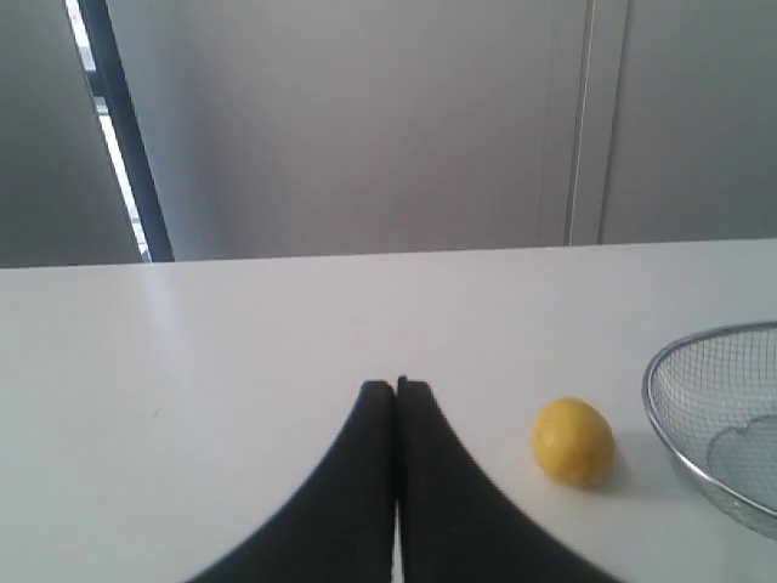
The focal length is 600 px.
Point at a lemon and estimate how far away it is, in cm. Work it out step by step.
Position in the image: (572, 441)
Opposite edges: (573, 397), (573, 487)
Apparent size = 487 - 397 = 90 px
Physical size ~ 6.0 cm
Depth = focal length * physical size / apparent size = 600 * 6.0 / 90 = 40.0 cm
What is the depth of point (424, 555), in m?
0.064
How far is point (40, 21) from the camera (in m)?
0.978
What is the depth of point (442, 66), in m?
0.988
